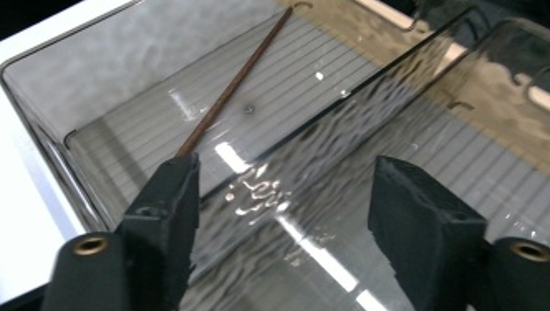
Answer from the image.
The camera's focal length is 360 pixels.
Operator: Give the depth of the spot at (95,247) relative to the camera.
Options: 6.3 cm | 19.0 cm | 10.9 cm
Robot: 6.3 cm
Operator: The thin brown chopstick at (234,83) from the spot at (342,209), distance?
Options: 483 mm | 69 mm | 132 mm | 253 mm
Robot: 132 mm
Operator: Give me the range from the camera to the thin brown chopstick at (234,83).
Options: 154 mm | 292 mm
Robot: 292 mm
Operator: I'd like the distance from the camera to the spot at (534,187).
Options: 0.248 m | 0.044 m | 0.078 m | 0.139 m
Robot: 0.248 m
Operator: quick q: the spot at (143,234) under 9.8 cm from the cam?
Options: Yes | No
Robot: Yes
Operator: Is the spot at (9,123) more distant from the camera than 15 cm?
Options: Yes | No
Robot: Yes
